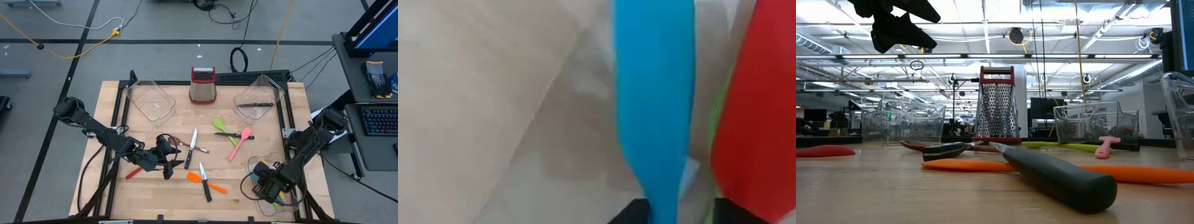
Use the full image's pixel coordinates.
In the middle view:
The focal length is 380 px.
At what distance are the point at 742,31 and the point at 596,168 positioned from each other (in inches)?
2.60

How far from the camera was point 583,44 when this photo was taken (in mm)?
129

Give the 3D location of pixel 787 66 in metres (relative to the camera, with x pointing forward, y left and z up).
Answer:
(0.100, -0.052, 0.013)

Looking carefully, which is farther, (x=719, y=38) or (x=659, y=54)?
(x=719, y=38)

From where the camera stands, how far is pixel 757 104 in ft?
0.33

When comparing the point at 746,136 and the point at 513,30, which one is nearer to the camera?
the point at 746,136

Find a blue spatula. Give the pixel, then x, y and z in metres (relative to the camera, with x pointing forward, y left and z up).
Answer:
(653, 53), at (0.094, -0.014, 0.014)

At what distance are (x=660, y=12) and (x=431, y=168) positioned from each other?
104 mm

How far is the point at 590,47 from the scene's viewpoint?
12.9cm

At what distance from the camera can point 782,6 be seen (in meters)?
0.10

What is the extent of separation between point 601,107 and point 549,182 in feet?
0.11

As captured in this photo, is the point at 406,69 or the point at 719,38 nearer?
the point at 719,38

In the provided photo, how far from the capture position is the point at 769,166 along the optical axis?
0.337 feet

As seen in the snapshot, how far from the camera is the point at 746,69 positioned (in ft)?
0.33

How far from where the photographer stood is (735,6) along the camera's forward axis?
0.383ft

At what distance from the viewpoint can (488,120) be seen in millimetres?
140

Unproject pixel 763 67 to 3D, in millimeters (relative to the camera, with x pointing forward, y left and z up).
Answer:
(100, -45, 12)

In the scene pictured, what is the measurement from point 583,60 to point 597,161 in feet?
0.11
